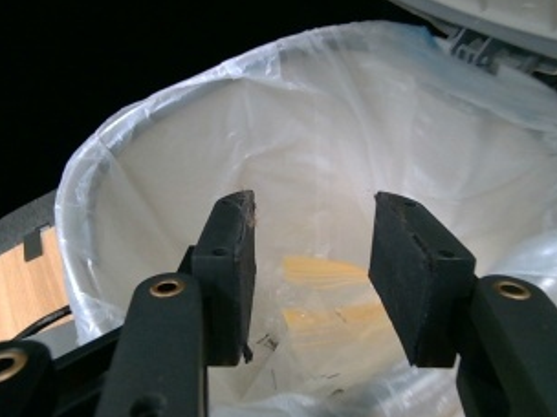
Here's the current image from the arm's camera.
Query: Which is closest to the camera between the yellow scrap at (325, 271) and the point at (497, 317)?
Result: point at (497, 317)
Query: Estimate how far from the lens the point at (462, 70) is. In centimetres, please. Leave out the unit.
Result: 18.2
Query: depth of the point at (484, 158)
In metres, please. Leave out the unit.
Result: 0.201
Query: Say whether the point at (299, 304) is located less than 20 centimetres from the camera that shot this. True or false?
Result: False.
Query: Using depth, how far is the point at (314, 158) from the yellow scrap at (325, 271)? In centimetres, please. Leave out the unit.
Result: 11.4
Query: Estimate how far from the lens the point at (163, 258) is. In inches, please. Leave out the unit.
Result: 9.8
